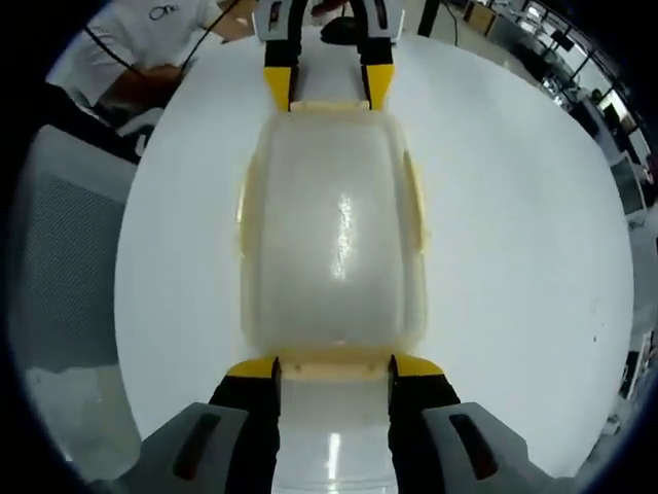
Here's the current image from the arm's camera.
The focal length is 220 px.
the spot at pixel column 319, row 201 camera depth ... 0.140 meters.
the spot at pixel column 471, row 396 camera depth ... 0.113 meters.
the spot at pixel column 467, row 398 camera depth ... 0.112 meters.
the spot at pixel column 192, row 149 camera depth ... 0.153 meters.
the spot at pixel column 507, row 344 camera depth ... 0.119 meters.
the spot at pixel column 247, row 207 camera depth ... 0.140 meters.
